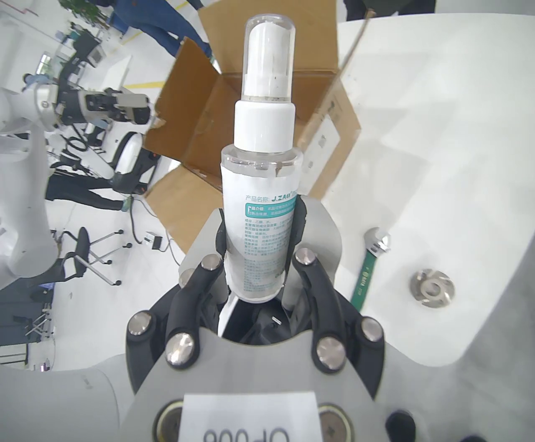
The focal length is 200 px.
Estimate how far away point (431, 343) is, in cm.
26.8
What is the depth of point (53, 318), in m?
3.45
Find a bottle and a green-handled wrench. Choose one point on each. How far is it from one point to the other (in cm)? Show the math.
Bottle: pixel (261, 168), depth ≈ 8.6 cm
Green-handled wrench: pixel (376, 238), depth ≈ 33.8 cm
Difference in the image plane ≈ 21.4 cm
Depth difference = 33.8 - 8.6 = 25.2 cm
Total distance = √(difference in the image plane² + depth difference²) = √(21.4² + 25.2²) = 33.1 cm
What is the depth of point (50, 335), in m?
3.37
